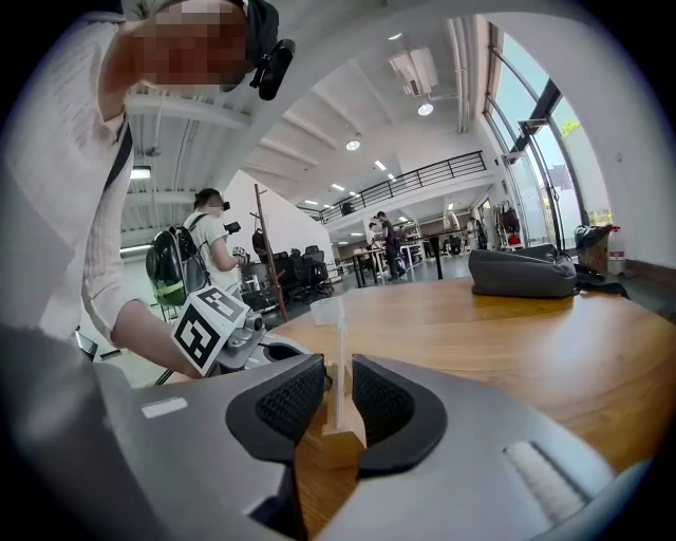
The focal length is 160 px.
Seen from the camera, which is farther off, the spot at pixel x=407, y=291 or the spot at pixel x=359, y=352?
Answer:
spot at pixel x=407, y=291
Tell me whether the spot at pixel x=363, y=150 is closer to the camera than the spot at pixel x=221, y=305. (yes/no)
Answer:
No
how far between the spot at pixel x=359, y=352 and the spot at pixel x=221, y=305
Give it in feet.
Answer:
0.8
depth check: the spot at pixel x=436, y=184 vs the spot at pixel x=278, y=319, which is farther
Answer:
spot at pixel x=436, y=184
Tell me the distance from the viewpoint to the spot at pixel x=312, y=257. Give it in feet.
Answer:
11.7
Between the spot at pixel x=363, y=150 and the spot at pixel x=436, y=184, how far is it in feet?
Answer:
9.9
